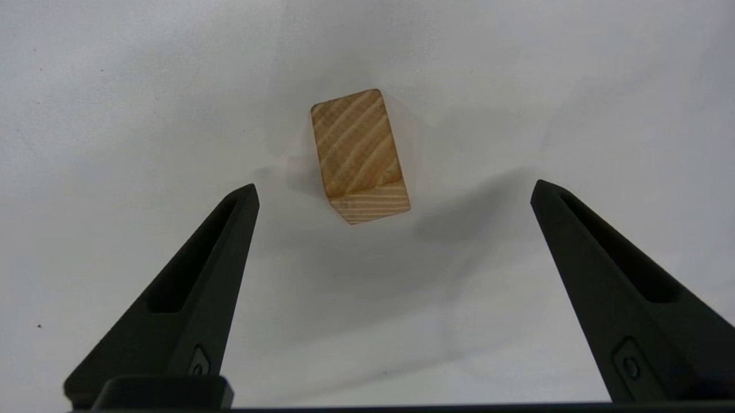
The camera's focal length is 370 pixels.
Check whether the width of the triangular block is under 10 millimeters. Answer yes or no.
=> no
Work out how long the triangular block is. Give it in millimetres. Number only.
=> 45
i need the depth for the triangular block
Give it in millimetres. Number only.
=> 117
